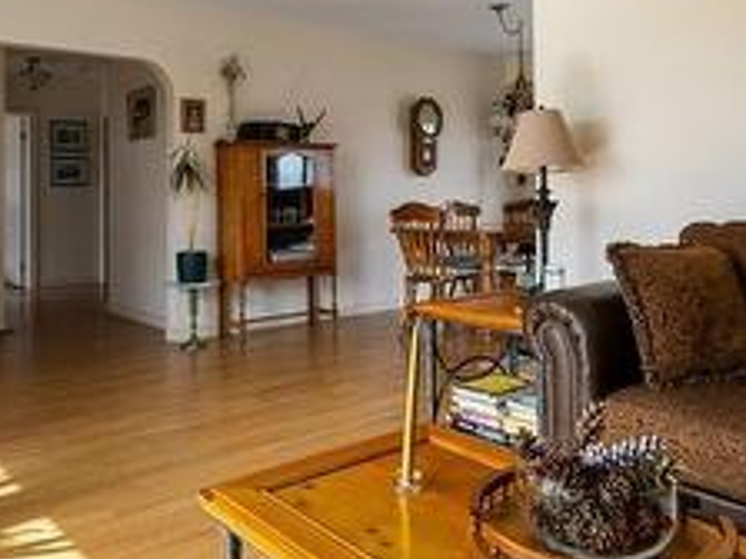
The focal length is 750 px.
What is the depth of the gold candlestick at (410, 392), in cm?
132.9
